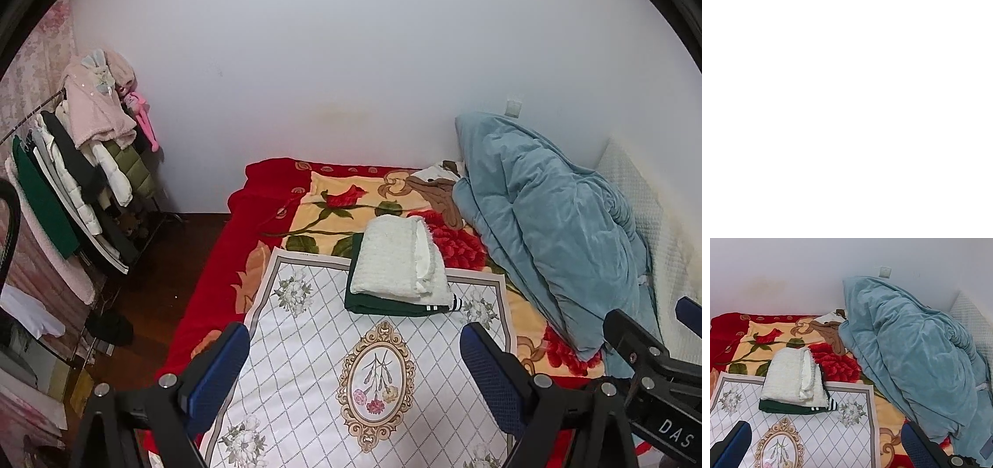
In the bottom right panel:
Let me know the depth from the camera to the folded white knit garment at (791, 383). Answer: 71.6 cm.
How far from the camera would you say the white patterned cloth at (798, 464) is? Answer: It's roughly 59.0 cm from the lens.
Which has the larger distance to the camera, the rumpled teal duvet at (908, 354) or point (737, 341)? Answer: It's point (737, 341).
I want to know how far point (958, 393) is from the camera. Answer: It's roughly 66.5 cm from the lens.
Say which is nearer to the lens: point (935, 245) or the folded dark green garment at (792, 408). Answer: The folded dark green garment at (792, 408), it seems.
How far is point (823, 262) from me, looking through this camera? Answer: That's 105.5 cm.
